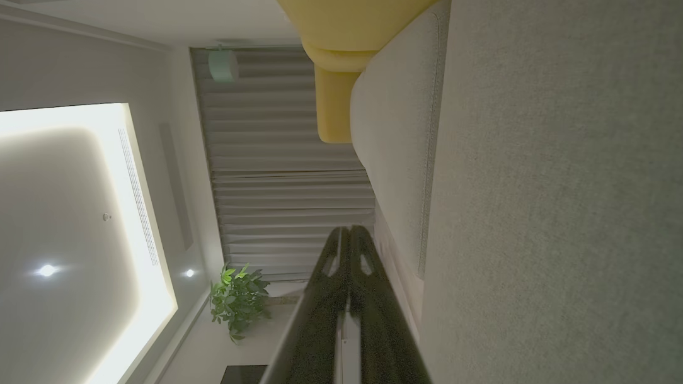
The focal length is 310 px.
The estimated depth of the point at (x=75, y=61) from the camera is 2.3 m.
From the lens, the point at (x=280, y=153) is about 3.9 m away.
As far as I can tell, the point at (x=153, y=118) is 3.3 m from the camera.
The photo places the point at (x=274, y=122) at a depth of 3.8 m.
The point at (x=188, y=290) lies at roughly 3.9 m from the camera.
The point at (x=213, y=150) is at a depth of 3.8 m.
